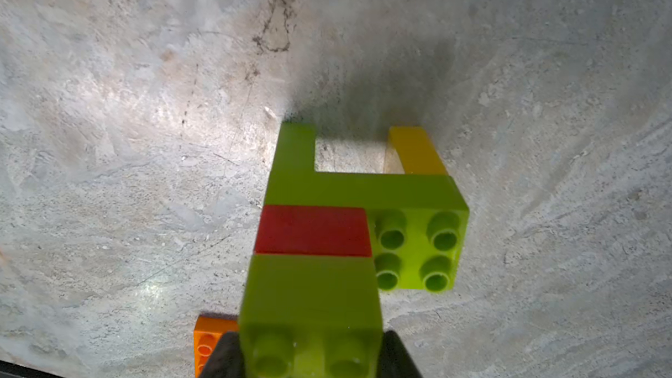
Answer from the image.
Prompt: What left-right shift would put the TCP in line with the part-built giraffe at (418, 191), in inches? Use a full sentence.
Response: The lateral move that lines the hand up with the part-built giraffe at (418, 191) is 1.4in right.

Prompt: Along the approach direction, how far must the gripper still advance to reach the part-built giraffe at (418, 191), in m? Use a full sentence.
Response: The remaining forward travel before the fingers are even with the part-built giraffe at (418, 191) is 0.038m.

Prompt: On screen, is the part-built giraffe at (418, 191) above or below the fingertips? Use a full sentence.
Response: In the shot, the part-built giraffe at (418, 191) is above the fingertips.

